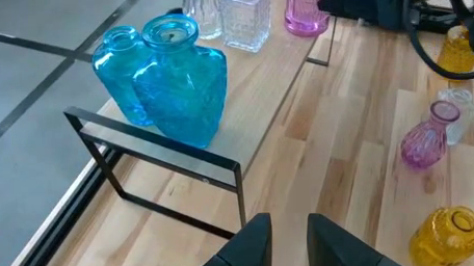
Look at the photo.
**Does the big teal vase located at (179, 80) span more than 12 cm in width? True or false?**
false

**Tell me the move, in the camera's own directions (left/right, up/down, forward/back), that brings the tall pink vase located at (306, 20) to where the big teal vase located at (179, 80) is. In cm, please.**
12.9 cm left, 12.8 cm down, 17.1 cm back

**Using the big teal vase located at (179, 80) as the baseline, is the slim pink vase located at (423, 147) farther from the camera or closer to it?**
farther

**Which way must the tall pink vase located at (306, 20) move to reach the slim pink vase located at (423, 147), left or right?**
right

